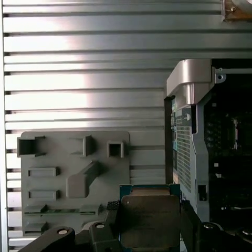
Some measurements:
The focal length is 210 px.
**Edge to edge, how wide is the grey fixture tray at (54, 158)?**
about 21.9 cm

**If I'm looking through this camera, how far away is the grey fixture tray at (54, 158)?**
about 41.8 cm

